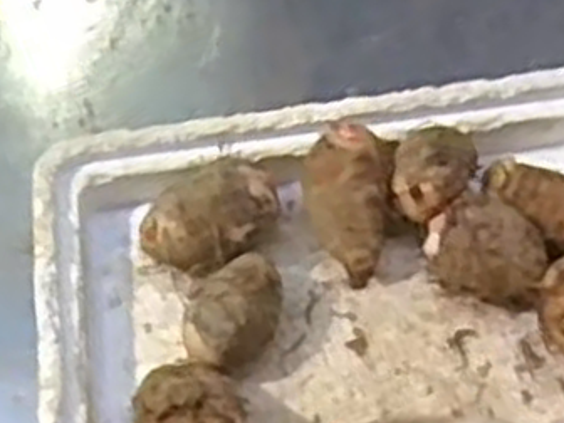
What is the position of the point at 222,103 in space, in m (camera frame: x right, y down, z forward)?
(-0.034, -0.061, 0.666)

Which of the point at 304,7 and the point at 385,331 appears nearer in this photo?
the point at 385,331

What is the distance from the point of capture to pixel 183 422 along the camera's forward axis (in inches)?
19.45

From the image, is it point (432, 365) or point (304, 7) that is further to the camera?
point (304, 7)

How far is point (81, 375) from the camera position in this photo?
0.531 m

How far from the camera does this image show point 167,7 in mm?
710

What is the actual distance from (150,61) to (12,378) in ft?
0.676

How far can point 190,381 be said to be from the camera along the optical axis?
50.0 cm

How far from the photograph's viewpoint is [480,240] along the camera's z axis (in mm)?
543

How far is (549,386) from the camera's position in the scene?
54.6 cm

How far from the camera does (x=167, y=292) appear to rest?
0.579 meters

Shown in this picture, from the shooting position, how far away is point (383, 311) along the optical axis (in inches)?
22.50

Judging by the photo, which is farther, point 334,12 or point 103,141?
point 334,12

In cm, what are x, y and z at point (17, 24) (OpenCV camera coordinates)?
(-16.0, -11.3, 70.9)

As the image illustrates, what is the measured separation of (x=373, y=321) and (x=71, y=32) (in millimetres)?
267

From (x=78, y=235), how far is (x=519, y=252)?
207 millimetres

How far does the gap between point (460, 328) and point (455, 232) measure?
48 mm

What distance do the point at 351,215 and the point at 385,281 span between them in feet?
0.133

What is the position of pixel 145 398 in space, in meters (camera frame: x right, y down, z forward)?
(-0.058, 0.079, 0.506)

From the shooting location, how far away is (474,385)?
548mm

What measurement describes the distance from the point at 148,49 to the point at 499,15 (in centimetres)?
20.7
